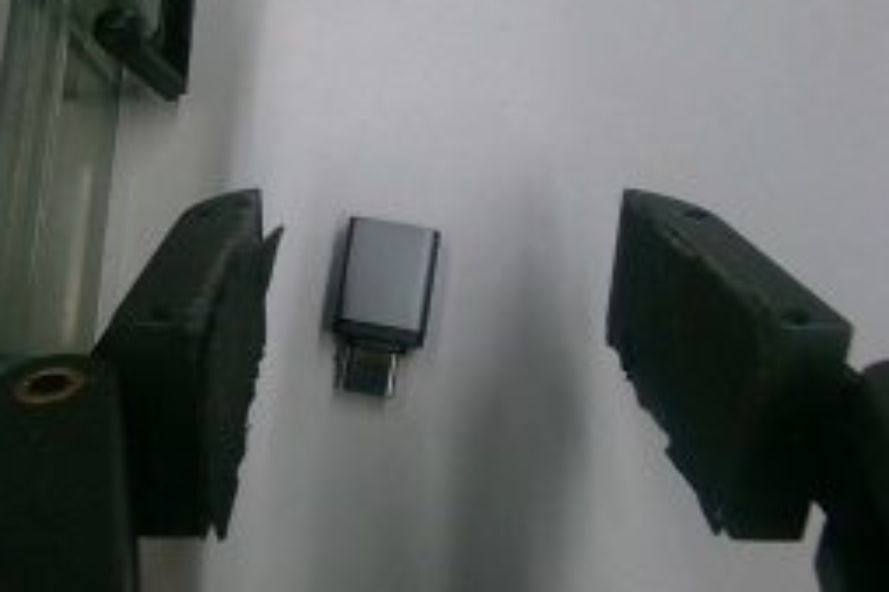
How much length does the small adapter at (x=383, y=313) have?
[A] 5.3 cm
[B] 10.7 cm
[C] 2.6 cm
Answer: C
